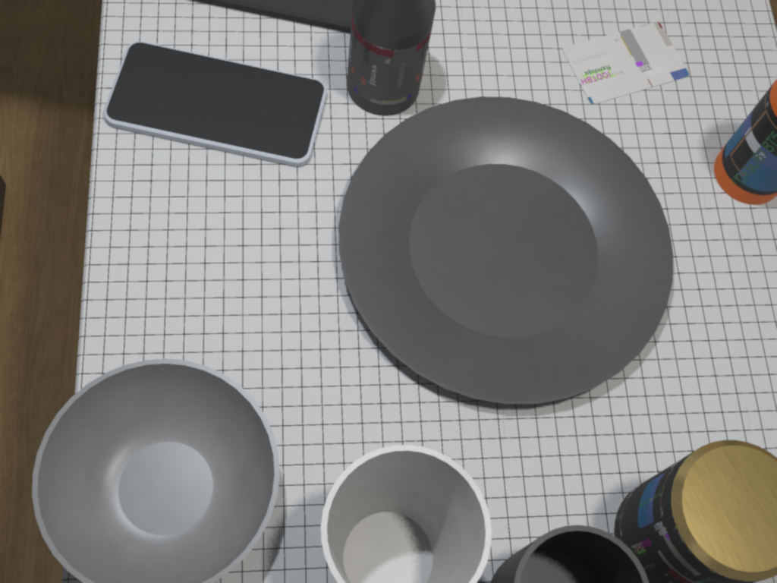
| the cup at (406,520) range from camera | 59.9 centimetres. |
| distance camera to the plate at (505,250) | 67.6 centimetres. |
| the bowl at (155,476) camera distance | 59.6 centimetres. |
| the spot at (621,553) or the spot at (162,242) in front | The spot at (621,553). |
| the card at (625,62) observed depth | 75.0 centimetres. |
